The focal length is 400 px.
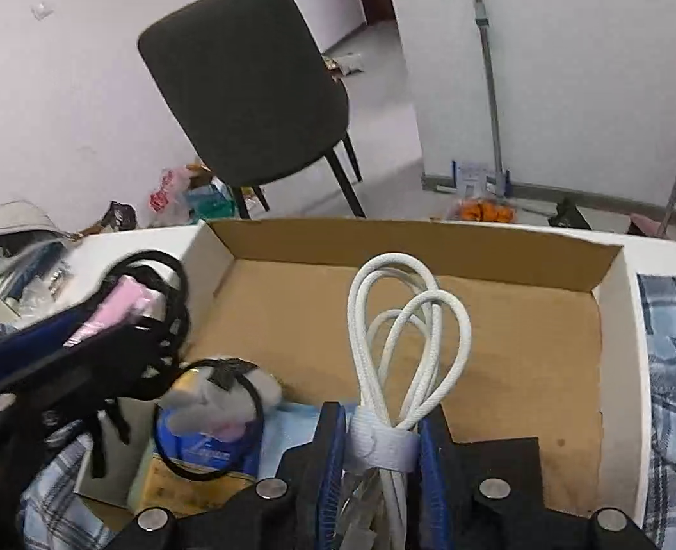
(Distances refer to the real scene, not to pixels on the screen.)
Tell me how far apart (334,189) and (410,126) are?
21.91 inches

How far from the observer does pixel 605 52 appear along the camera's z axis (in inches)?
29.29

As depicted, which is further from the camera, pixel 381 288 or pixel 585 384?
pixel 381 288

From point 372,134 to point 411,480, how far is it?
1.881 metres

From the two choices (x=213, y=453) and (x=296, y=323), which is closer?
(x=213, y=453)

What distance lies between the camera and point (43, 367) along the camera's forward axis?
0.076 metres

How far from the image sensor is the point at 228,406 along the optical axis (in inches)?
5.83

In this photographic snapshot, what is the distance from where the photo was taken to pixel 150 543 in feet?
0.184

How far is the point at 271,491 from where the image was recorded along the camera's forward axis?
7.4 cm

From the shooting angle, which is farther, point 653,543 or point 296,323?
point 296,323

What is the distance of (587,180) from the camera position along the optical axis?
1.074m

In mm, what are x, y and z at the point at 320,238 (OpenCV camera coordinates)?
(-10, -20, 218)

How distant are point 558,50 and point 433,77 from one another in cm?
38.7

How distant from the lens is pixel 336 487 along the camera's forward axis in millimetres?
85

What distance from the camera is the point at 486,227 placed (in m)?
0.171

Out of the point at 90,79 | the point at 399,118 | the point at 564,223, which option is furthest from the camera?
the point at 399,118

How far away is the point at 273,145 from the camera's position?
948 millimetres

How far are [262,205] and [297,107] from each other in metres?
0.817

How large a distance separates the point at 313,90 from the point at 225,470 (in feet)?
2.994

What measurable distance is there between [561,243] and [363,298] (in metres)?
0.103

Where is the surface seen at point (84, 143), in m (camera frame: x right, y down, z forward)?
(-1.101, -0.587, 1.373)

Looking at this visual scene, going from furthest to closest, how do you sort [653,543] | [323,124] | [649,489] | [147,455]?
[323,124]
[147,455]
[649,489]
[653,543]

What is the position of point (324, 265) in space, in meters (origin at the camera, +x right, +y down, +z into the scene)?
(-0.008, -0.006, 0.236)
